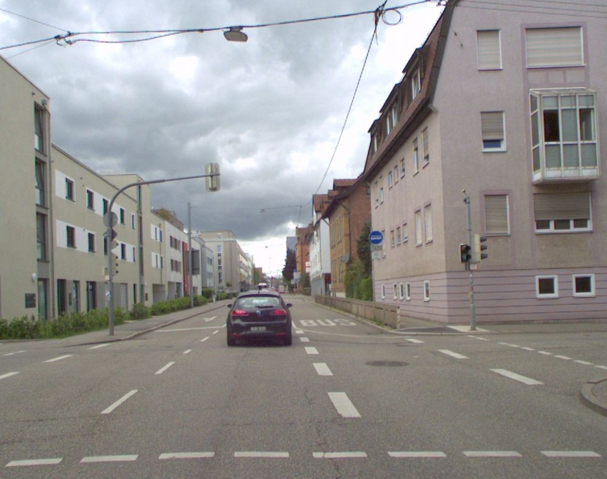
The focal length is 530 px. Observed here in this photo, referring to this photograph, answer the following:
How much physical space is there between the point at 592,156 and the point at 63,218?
86.4 feet

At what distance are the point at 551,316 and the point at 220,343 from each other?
11408 mm

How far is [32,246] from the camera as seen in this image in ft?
85.5

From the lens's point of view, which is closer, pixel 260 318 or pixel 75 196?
pixel 260 318

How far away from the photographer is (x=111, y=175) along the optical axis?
157 ft

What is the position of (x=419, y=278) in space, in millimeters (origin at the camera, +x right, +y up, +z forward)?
(4626, -1597, 21866)

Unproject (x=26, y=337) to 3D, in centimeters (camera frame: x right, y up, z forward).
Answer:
(-966, -335, 1766)

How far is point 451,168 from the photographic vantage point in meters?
18.9

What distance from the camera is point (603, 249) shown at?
743 inches

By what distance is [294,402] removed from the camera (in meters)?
6.95

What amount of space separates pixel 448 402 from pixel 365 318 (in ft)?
56.2

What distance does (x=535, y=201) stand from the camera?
62.2 ft

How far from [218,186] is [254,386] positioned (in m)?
12.6

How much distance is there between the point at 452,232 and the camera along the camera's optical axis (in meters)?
18.7

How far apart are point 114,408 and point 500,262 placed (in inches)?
595

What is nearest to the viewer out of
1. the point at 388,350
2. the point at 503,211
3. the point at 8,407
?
the point at 8,407

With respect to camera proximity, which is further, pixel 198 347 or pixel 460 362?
pixel 198 347

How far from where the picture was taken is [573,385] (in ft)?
25.9

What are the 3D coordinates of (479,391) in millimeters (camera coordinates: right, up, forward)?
(2484, -2152, 7633)

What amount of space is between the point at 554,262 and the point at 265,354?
11655mm

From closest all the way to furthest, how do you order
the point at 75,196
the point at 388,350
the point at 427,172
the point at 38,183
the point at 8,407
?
the point at 8,407, the point at 388,350, the point at 427,172, the point at 38,183, the point at 75,196

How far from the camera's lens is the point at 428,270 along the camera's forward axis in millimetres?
20648

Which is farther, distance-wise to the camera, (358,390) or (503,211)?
(503,211)
